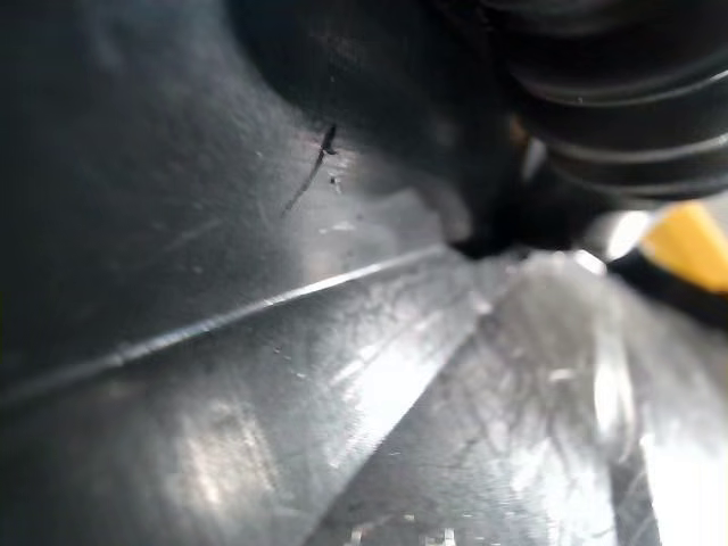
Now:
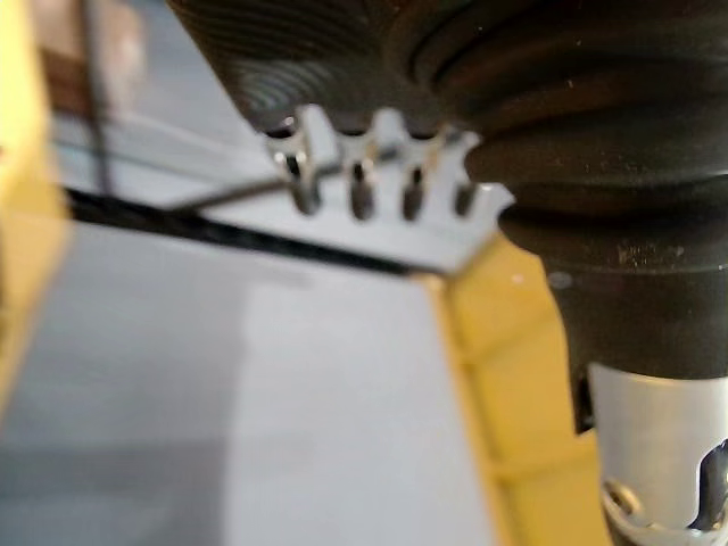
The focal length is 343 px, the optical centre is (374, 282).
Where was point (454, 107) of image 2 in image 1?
on the gripper
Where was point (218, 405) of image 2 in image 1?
hidden
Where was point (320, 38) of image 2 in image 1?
moved
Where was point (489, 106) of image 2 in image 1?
on the gripper
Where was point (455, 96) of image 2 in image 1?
on the gripper
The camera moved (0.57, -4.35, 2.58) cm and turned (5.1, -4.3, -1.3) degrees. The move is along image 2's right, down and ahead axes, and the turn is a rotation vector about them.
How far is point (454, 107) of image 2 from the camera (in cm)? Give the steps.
Match in image 1: it moves with the camera, so can't triangulate
Depth ~ 7.1 cm
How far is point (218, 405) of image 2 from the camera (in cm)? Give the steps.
Match in image 1: hidden, so can't triangulate
Depth ~ 67.2 cm
